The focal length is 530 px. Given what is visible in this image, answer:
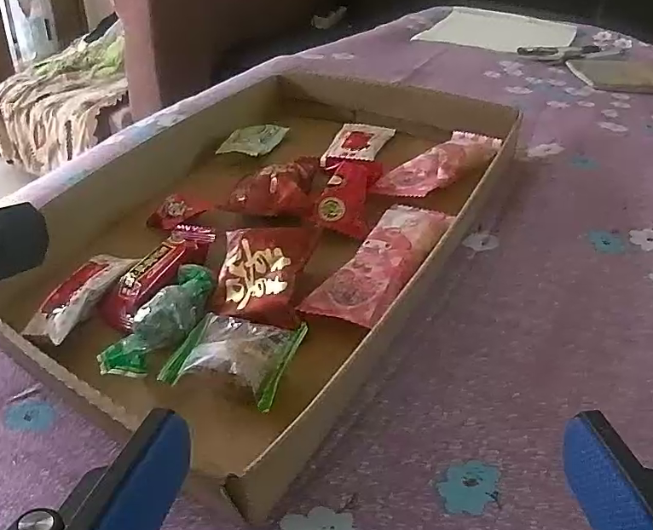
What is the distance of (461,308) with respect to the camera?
0.236m

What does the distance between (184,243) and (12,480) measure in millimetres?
140

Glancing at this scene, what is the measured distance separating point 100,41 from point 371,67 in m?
2.237

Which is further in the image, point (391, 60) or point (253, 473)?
point (391, 60)

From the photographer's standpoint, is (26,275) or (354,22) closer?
(26,275)

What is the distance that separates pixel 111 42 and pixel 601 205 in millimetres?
2383

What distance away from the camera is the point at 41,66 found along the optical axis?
2283 millimetres

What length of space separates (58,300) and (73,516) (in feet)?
0.606

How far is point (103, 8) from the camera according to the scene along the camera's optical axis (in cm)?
283.2

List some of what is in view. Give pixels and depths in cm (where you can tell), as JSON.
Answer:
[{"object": "shallow cardboard tray", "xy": [274, 488], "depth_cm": 15.6}, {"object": "clear green-edged bag", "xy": [240, 351]}, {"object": "green twisted candy", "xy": [158, 327], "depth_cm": 21.7}]

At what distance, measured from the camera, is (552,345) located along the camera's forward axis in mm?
212

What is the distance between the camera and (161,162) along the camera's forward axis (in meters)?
0.336

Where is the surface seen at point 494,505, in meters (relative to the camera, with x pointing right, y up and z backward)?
(0.055, -0.081, -0.157)

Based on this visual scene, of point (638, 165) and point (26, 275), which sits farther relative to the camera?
point (638, 165)

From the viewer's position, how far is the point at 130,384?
0.208 metres

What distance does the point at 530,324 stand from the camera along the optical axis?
22.3cm

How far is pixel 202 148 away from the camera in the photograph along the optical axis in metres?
0.363

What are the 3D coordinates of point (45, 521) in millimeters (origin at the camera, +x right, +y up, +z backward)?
(-47, -41, -69)
